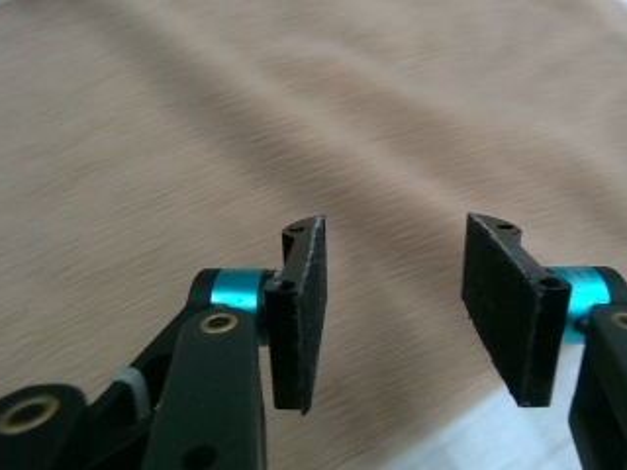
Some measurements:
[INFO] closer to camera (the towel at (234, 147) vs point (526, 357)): point (526, 357)
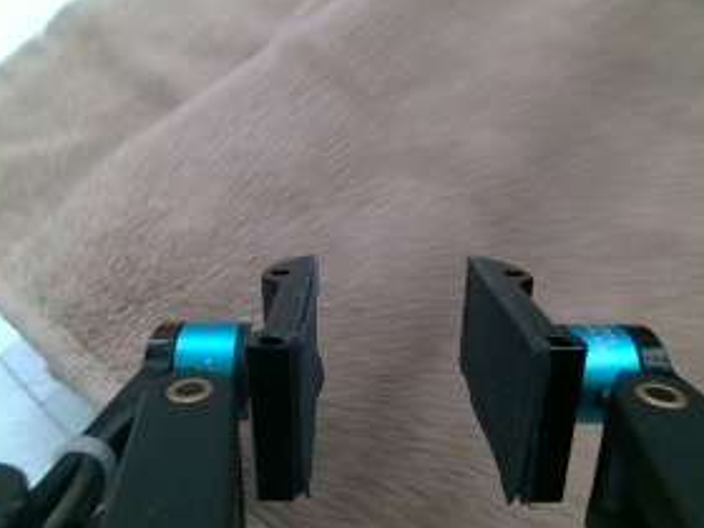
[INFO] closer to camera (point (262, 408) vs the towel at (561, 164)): point (262, 408)
